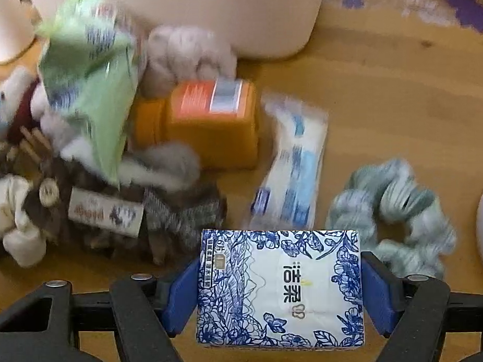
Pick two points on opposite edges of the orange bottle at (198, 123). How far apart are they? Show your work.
Physical span ~ 4.8 cm
Endpoints: (198, 81), (198, 154)
Apparent span = 154 - 81 = 73 px
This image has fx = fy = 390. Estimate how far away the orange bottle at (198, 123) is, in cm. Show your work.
Depth = focal length * physical span / apparent span = 390 * 4.8 / 73 = 25.6 cm
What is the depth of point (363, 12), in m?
0.365
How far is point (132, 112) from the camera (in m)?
0.248
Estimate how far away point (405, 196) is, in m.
0.211
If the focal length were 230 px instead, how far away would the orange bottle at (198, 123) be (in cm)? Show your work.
Depth = focal length * physical span / apparent span = 230 * 4.8 / 73 = 15.1 cm
